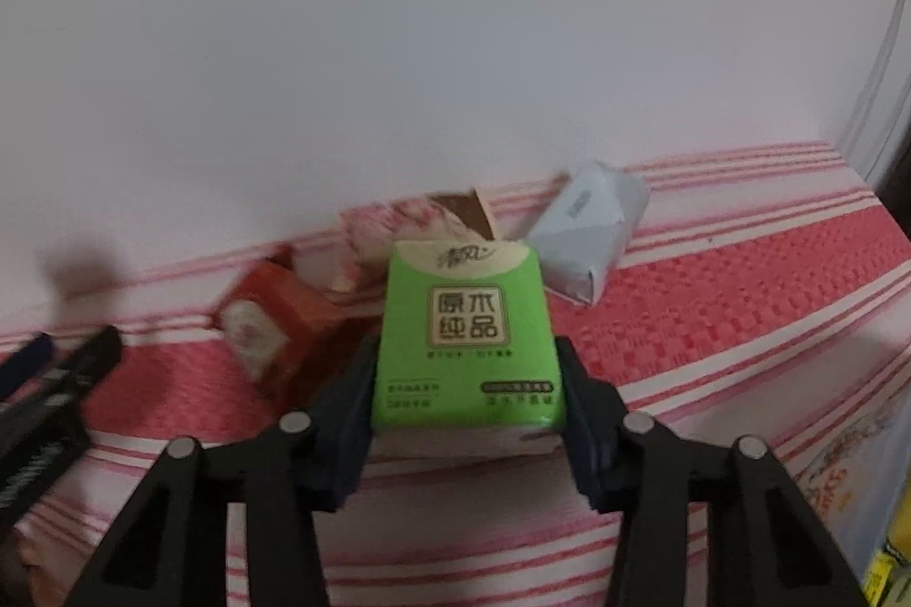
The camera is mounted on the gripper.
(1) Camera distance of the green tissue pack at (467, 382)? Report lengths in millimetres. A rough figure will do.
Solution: 93
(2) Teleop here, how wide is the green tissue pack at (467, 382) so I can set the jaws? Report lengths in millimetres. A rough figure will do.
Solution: 45
